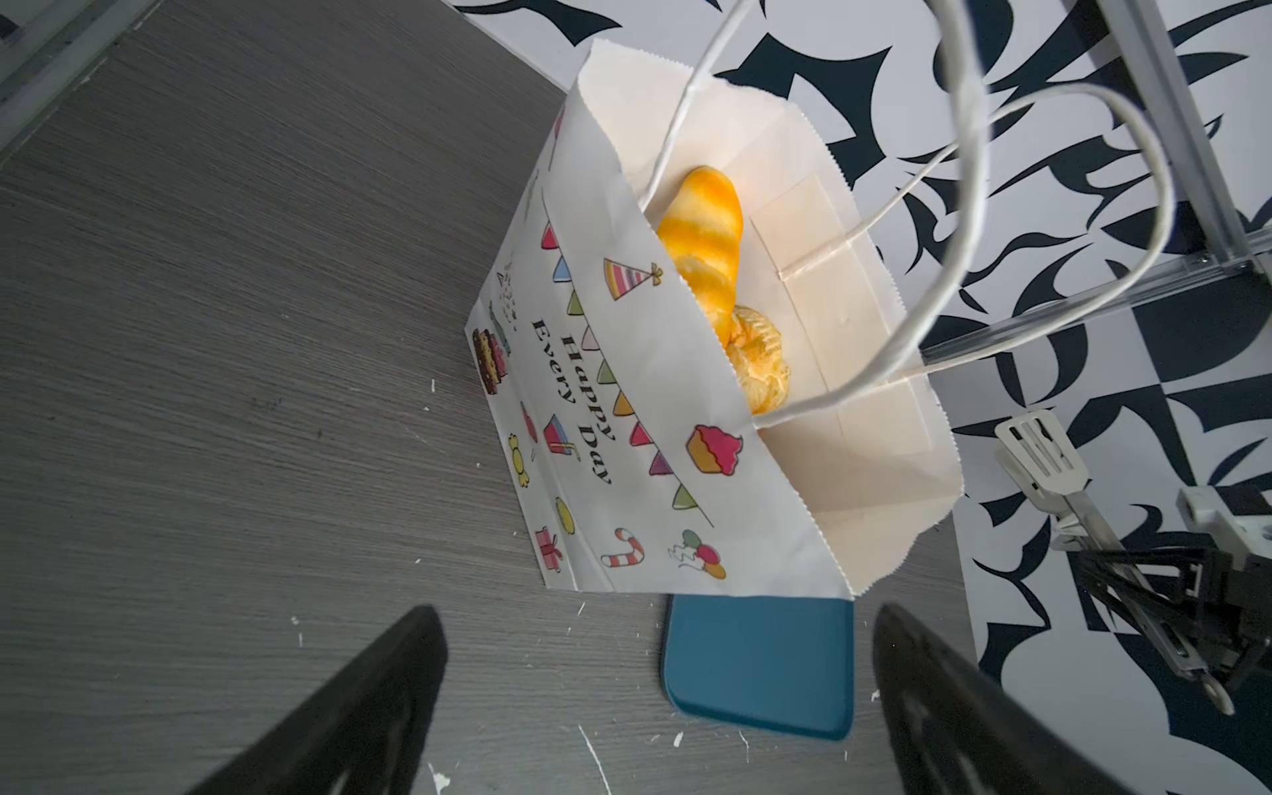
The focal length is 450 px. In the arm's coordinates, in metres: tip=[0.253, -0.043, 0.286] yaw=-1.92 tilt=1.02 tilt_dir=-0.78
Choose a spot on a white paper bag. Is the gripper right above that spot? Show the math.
White paper bag: pixel (668, 501)
Going straight down, the gripper lands at: (418, 611)
Error right in the picture ≈ 0.059 m
Error up in the picture ≈ 0.043 m
Picture right, in the arm's axes = (cos(yaw), sin(yaw)) = (cos(-1.92), sin(-1.92)) = (-0.342, -0.940)
Picture up, in the arm's axes = (-sin(yaw), cos(yaw)) = (0.940, -0.342)
Move = error right × picture right + error up × picture up = 0.059 × (-0.342, -0.940) + 0.043 × (0.940, -0.342) = (0.020, -0.070) m
Target = tip + move = (0.253, -0.043) + (0.020, -0.070) = (0.273, -0.113) m
Length of the move = √(0.020² + (-0.070)²) = 0.073 m
Lined up (within 0.02 m)? 0.073 ≥ 0.02, so no
